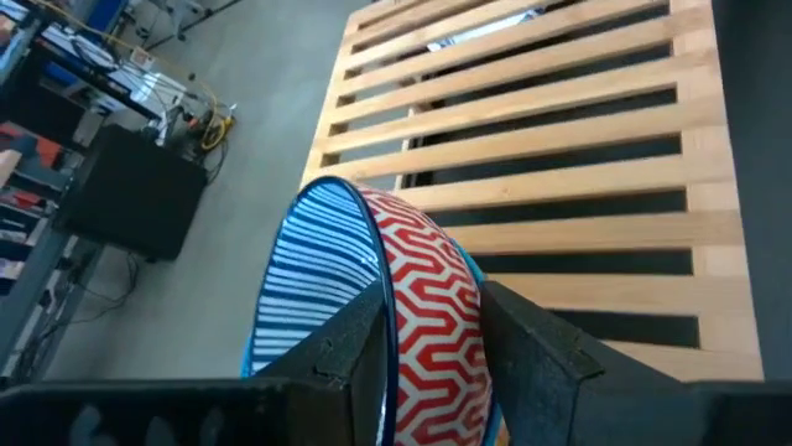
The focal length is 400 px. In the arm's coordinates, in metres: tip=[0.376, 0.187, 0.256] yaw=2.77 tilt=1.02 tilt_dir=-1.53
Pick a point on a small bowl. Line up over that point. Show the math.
Small bowl: at (421, 297)
Where the gripper would land: (436, 296)
Gap right in the picture ≈ 0.003 m
Gap up in the picture ≈ -0.005 m
Picture right, in the arm's axes = (cos(yaw), sin(yaw)) = (cos(2.77), sin(2.77)) = (-0.932, 0.363)
Picture up, in the arm's axes = (-sin(yaw), cos(yaw)) = (-0.363, -0.932)
Move = gap right × picture right + gap up × picture up = 0.003 × (-0.932, 0.363) + (-0.005) × (-0.363, -0.932) = (-0.001, 0.006) m
Goal = tip + move = (0.376, 0.187) + (-0.001, 0.006) = (0.375, 0.193) m
Length of the move = √((-0.001)² + 0.006²) = 0.006 m
Lined up to begin with (within 0.02 m)? 0.006 < 0.02, so yes
